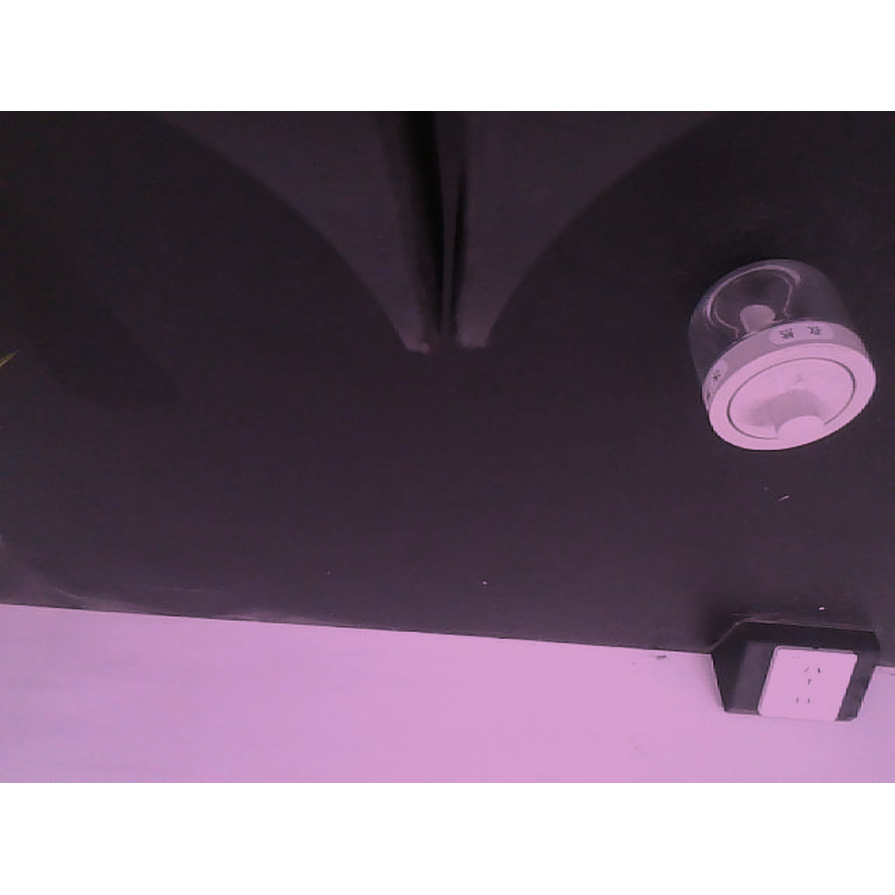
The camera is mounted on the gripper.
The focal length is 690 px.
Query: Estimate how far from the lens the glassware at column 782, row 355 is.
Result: 13.2 inches
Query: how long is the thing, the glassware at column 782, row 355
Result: 4.1 inches
